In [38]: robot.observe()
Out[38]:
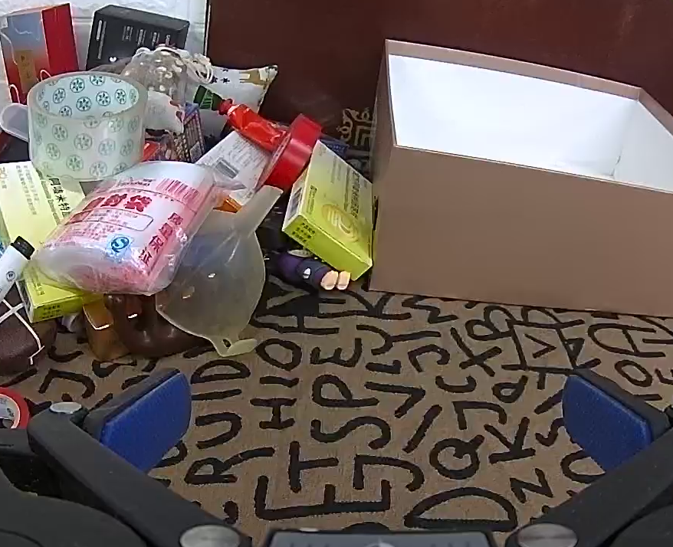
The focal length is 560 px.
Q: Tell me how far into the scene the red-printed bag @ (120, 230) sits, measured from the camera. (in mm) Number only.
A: 306
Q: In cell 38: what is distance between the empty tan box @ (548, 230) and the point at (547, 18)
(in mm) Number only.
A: 300
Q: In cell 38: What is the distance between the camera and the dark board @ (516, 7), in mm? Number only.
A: 538
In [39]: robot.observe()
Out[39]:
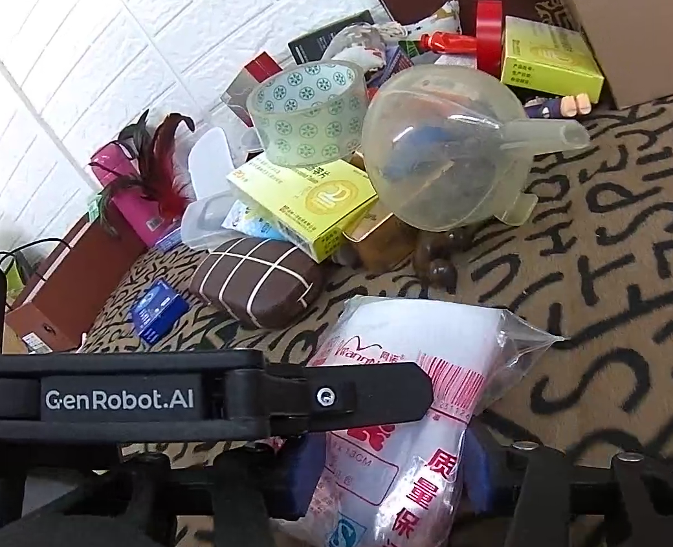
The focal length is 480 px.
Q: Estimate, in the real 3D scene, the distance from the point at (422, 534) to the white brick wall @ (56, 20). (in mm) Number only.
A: 894
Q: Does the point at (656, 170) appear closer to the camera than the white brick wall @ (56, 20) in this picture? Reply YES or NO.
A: YES.
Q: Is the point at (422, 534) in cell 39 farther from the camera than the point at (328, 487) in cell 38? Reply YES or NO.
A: NO.
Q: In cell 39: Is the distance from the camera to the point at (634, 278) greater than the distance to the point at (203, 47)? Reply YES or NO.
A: NO.
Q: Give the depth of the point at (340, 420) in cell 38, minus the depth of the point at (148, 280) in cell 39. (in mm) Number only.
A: -316
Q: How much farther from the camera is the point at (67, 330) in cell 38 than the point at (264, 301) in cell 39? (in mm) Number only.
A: 49
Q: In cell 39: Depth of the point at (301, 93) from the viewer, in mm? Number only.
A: 337
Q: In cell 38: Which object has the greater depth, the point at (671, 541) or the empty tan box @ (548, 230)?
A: empty tan box @ (548, 230)
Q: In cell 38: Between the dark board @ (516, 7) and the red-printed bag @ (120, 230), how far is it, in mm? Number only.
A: 464
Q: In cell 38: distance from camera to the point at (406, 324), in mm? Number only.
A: 401
